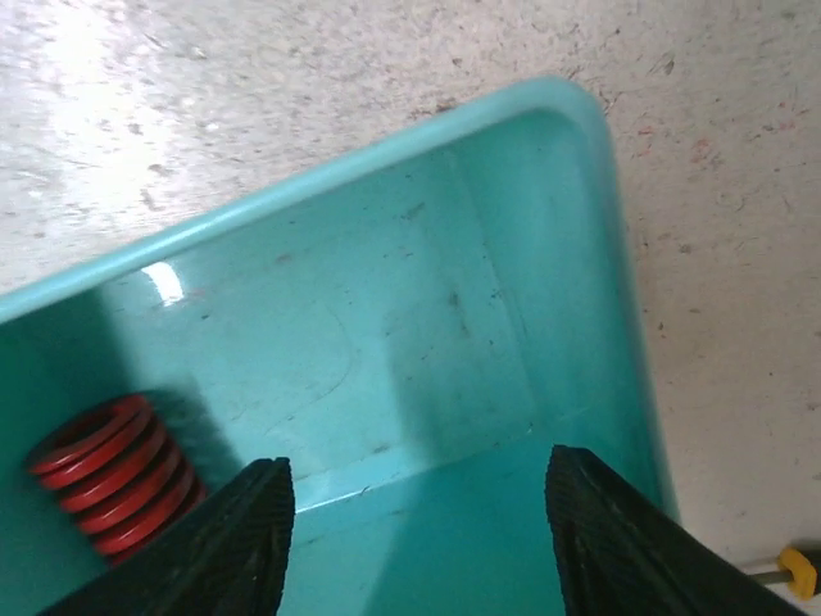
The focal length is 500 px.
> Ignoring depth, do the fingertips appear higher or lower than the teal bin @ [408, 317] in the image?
lower
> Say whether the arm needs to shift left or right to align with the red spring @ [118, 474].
left
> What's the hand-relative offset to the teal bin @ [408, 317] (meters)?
left 0.001, then up 0.007, then forward 0.053
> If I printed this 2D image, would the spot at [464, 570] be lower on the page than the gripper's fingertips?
yes
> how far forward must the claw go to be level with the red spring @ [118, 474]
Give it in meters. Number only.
0.025
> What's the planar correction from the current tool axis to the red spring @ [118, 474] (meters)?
left 0.078, then down 0.027
